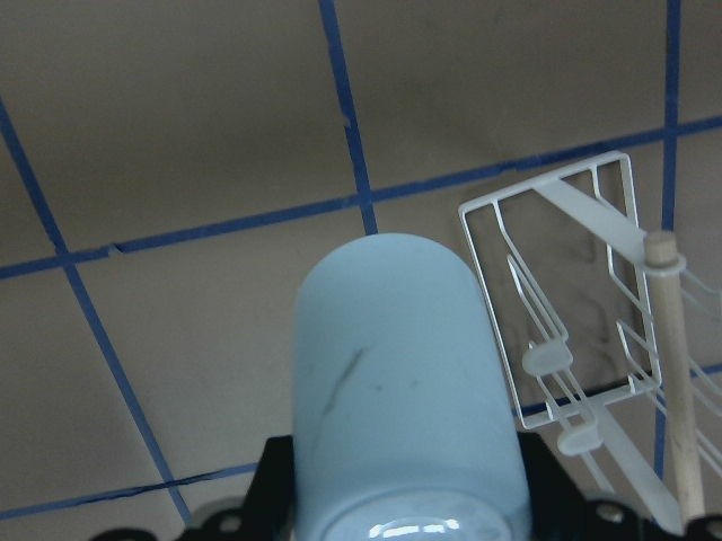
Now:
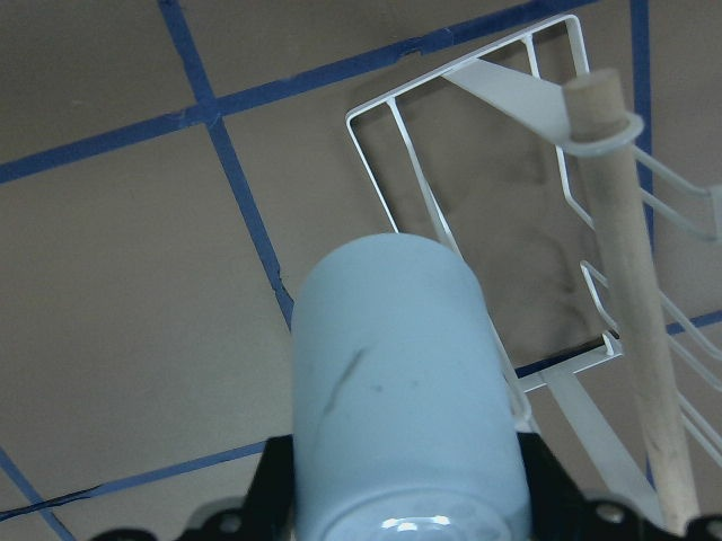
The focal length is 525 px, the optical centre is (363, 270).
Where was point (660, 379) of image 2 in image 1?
[685, 402]
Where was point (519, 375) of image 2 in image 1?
[559, 404]
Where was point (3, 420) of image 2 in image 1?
[162, 413]
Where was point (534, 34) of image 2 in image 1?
[598, 166]
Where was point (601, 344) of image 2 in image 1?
[626, 383]
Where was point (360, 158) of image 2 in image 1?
[467, 237]
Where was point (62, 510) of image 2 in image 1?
[187, 488]
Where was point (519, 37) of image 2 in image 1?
[588, 167]
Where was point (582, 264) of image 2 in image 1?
[618, 322]
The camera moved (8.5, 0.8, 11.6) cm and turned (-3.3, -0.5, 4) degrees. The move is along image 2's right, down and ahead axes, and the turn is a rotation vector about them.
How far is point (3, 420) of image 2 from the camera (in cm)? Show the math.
In image 1: (162, 413)
Lens distortion: small
With the camera's turn undone = (162, 413) rotated by (3.3, 0.5, -4) degrees = (179, 394)
Disparity in x = 179 - 3 = 176 px
Pixels from centre = 179 - 363 = -184 px
Depth = (focal length * move right - pixels from centre * move ahead) / disparity = (525 * 8.5 - (-184) * 11.6) / 176 = (4462.5 - (-2134.4)) / 176 = 6596.9 / 176 = 37.5 cm
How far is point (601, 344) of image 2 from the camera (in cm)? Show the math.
In image 1: (626, 383)
Lens distortion: small
With the camera's turn undone = (626, 383) rotated by (3.3, 0.5, -4) degrees = (635, 334)
Disparity in x = 635 - 601 = 34 px
Pixels from centre = 635 - 363 = 272 px
Depth = (focal length * move right - pixels from centre * move ahead) / disparity = (525 * 8.5 - 272 * 11.6) / 34 = (4462.5 - 3155.2) / 34 = 1307.3 / 34 = 38.4 cm
